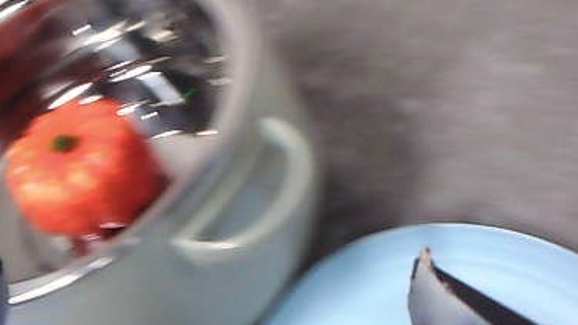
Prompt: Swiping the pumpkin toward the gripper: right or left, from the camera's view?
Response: right

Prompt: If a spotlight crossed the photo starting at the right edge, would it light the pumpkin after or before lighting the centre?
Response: after

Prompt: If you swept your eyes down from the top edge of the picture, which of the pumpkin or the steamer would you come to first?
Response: the pumpkin

